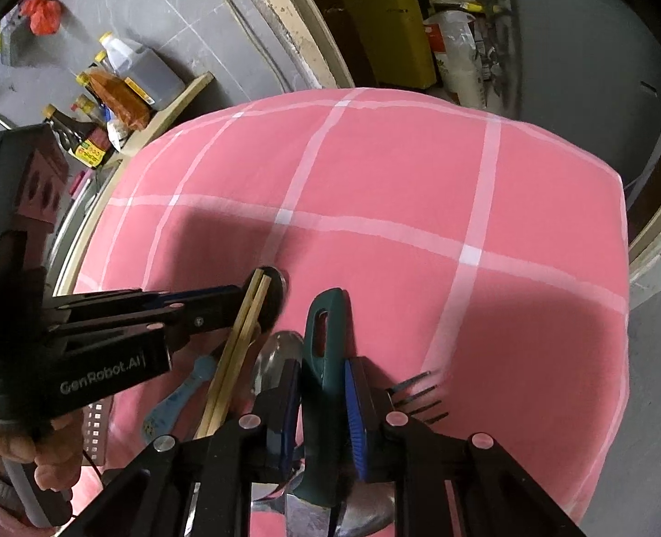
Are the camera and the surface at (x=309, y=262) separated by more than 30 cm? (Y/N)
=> N
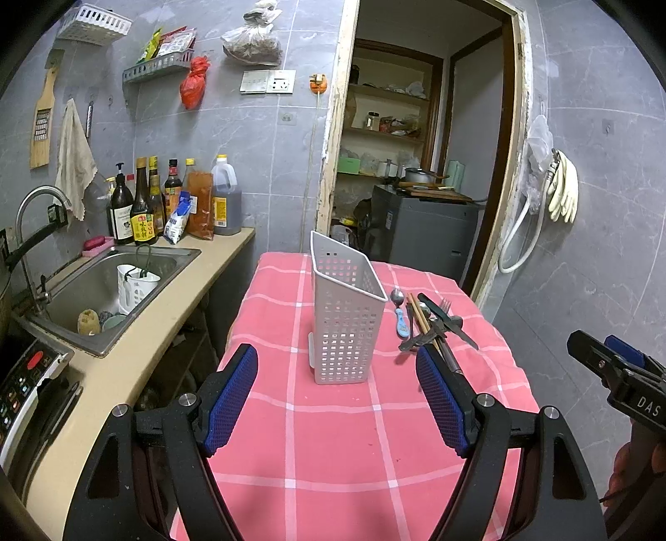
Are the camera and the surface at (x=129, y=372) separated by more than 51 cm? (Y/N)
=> N
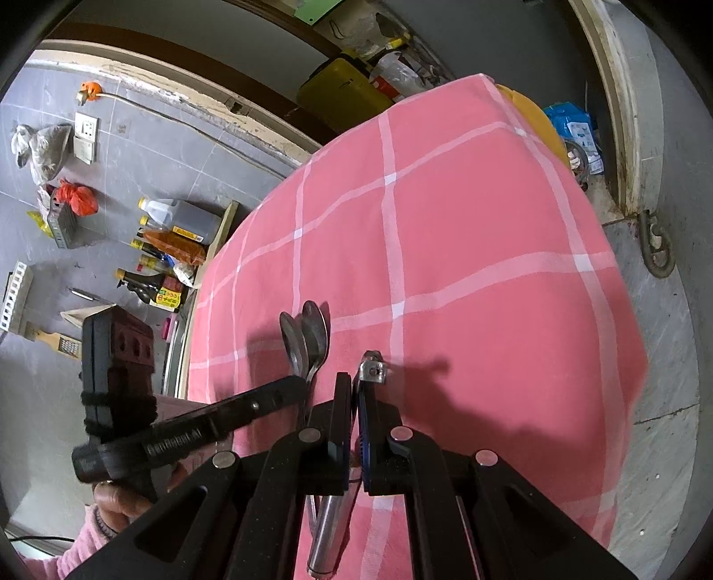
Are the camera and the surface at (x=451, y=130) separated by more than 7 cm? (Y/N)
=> Y
